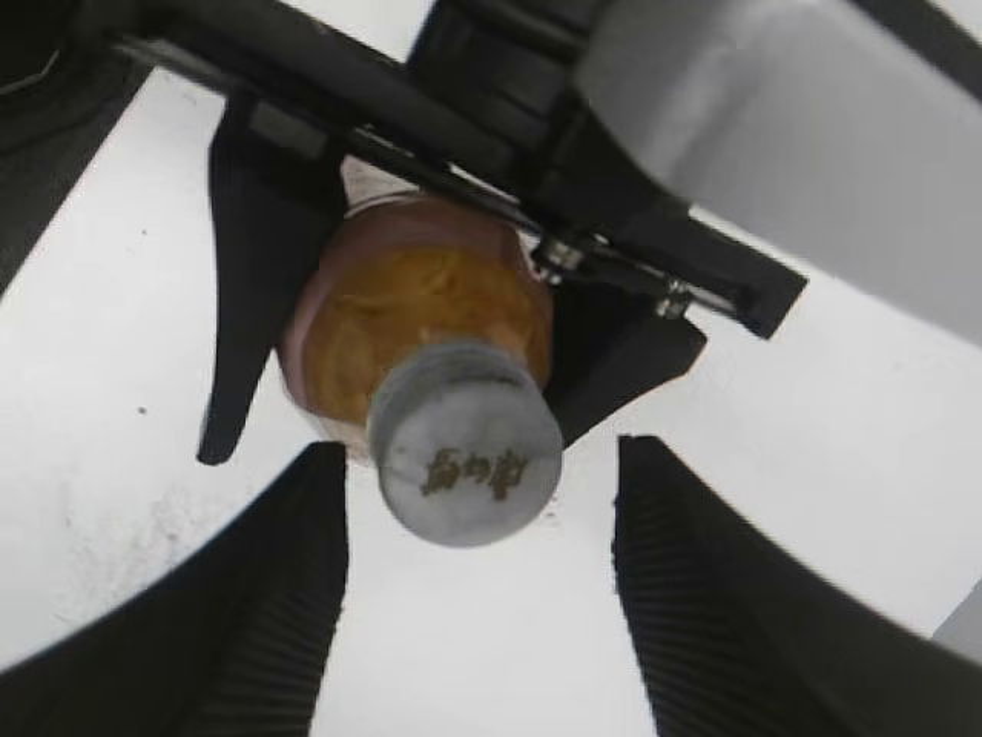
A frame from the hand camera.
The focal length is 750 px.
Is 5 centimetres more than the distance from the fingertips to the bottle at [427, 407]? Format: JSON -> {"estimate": true}
